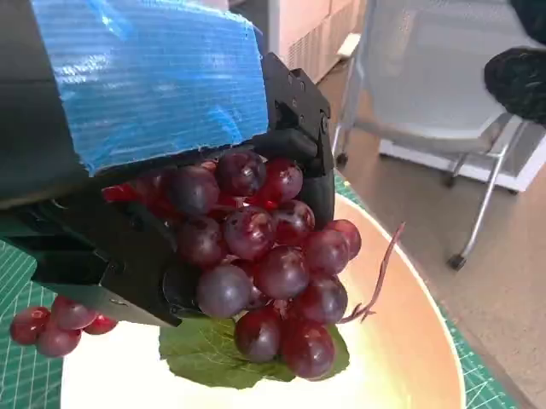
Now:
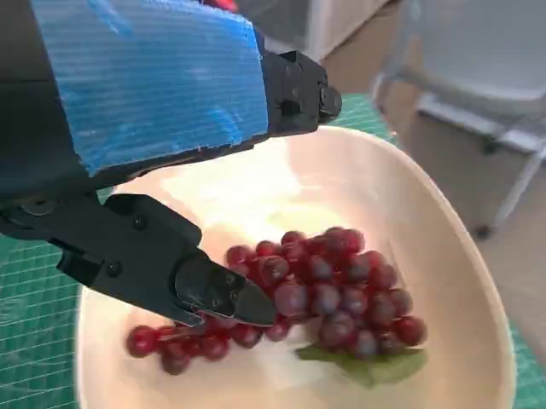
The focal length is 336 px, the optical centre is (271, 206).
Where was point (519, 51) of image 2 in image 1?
[454, 98]
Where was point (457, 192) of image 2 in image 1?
[426, 226]
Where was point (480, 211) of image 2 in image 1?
[450, 242]
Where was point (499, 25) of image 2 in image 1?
[433, 78]
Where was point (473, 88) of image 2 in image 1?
[423, 131]
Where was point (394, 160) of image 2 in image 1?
[347, 209]
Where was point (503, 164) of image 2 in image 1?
[464, 196]
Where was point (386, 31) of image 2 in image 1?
[341, 86]
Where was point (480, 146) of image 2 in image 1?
[440, 180]
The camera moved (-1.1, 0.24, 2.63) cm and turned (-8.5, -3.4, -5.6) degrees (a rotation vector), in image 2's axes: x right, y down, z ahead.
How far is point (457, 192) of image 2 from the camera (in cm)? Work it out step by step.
Match in image 1: (426, 226)
Lens distortion: small
Without the rotation = (426, 226) rotated by (8.5, 3.4, 5.6) degrees = (450, 192)
Disparity in x = 450 − 457 = -7 px, too small to triangulate
Depth by eye ≈ 124.8 cm
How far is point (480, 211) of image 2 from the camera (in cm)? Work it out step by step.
Match in image 1: (450, 242)
Lens distortion: small
Without the rotation = (450, 242) rotated by (8.5, 3.4, 5.6) degrees = (473, 211)
Disparity in x = 473 − 480 = -7 px, too small to triangulate
Depth by eye ≈ 119.2 cm
